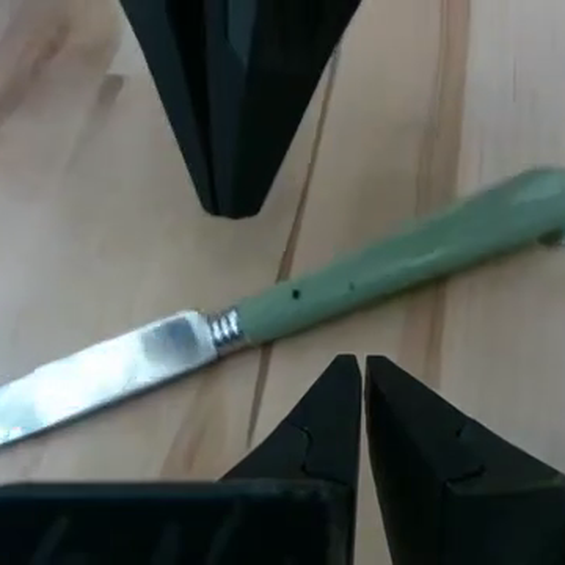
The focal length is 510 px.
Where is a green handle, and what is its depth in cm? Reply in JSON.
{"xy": [528, 206], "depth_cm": 12.9}
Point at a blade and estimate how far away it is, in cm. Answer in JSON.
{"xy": [134, 361], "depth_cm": 13.7}
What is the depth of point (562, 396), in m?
0.12
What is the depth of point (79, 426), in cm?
13.5
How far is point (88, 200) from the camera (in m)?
0.17
